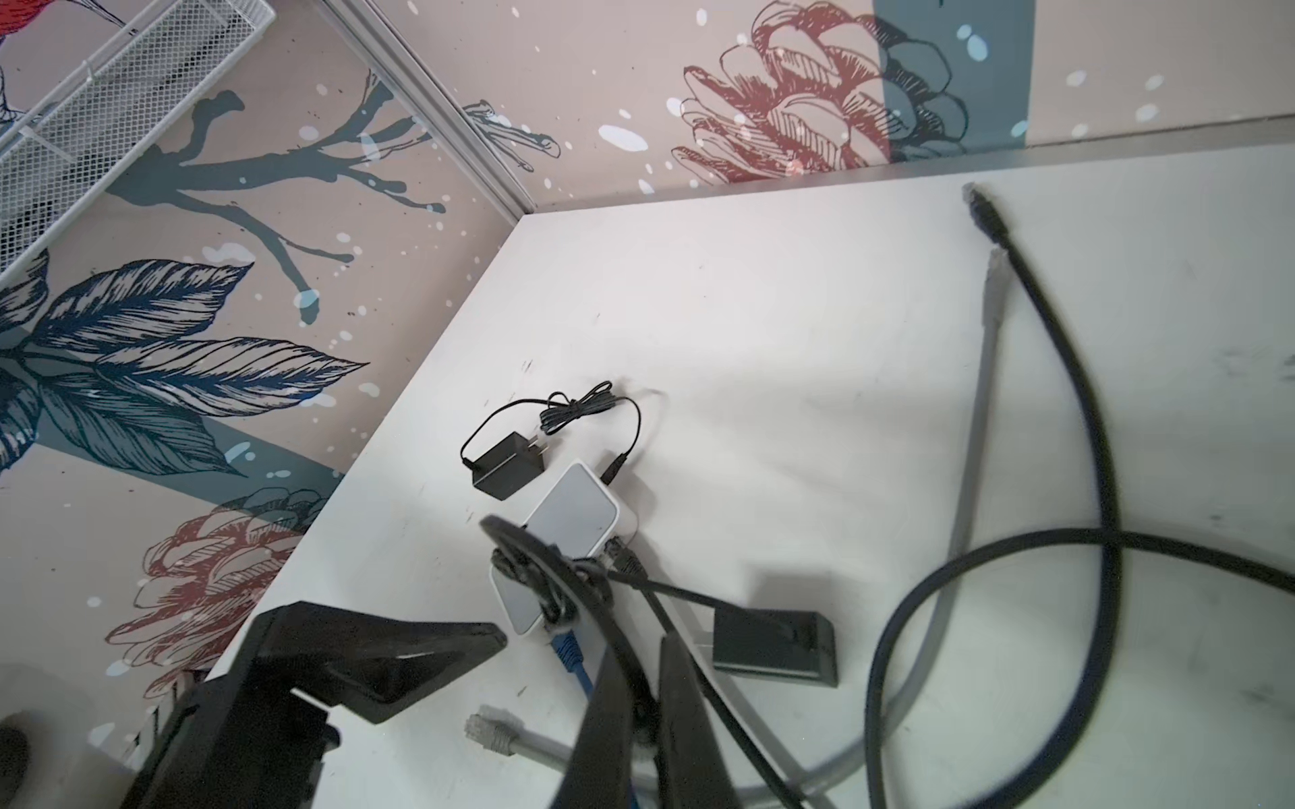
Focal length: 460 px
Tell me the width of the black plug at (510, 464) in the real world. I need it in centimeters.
4.0 cm
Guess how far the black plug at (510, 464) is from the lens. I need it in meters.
0.371 m
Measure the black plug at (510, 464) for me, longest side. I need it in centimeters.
6.1 cm
